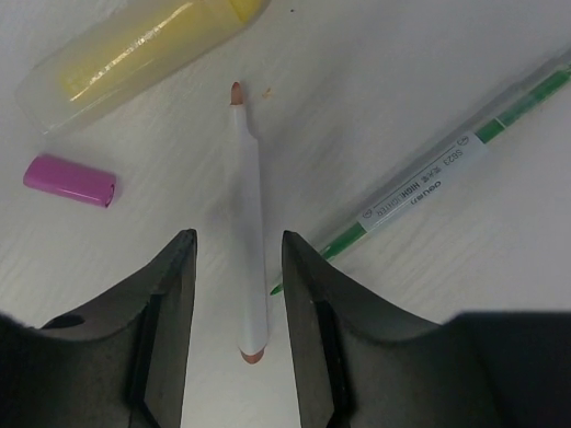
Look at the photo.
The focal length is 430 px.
Relative to the yellow highlighter located at 198,9, is the thin greyish-green pen located at 561,76 on the left or the right in the image?
=> right
The thin greyish-green pen located at 561,76 won't move. To reach it, does the yellow highlighter located at 198,9 go up or down in the image?
=> down
